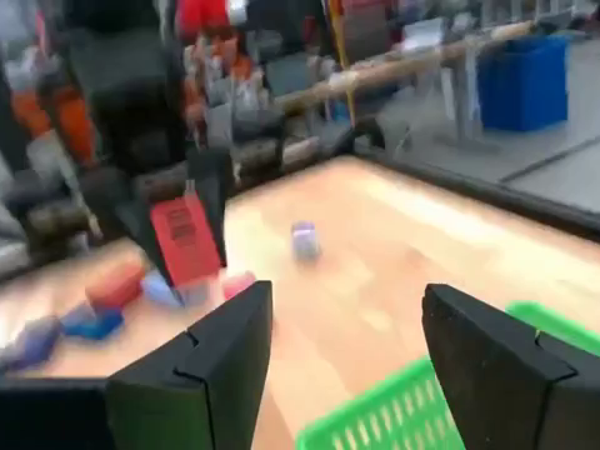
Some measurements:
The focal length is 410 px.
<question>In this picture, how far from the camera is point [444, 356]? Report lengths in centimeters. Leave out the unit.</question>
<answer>9.1</answer>
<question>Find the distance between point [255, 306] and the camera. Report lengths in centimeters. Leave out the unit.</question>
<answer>8.7</answer>
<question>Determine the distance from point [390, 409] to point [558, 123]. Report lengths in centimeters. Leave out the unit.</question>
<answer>341.1</answer>
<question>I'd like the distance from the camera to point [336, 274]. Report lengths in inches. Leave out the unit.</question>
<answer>16.9</answer>
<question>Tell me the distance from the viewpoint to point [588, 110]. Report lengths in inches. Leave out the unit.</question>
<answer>121.3</answer>
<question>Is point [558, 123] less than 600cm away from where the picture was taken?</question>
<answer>yes</answer>
